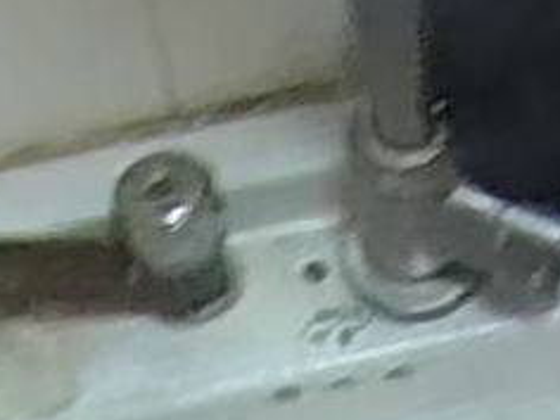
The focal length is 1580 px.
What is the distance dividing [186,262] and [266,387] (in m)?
0.057

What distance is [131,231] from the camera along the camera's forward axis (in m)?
0.578

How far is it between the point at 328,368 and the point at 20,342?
12.2 cm

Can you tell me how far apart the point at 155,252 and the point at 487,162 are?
0.124 meters

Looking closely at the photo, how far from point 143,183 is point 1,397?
100 millimetres

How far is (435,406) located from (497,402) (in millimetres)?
24

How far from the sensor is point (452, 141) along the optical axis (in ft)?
1.809

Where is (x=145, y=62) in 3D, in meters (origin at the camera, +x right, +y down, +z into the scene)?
(-0.050, -0.055, 0.601)

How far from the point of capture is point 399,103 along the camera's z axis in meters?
0.503

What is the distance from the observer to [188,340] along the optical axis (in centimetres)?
61.2

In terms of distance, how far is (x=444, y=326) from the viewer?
2.003ft

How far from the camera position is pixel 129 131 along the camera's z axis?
63.3 centimetres

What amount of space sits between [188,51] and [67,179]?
0.296 feet

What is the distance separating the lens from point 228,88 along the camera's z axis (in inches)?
24.25

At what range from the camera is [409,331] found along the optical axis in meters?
0.610

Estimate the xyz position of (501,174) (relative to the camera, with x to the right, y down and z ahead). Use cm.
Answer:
(7.7, -1.2, 54.9)

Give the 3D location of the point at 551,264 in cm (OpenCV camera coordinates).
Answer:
(9.3, 1.9, 53.6)

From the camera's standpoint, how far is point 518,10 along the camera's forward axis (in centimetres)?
54.0
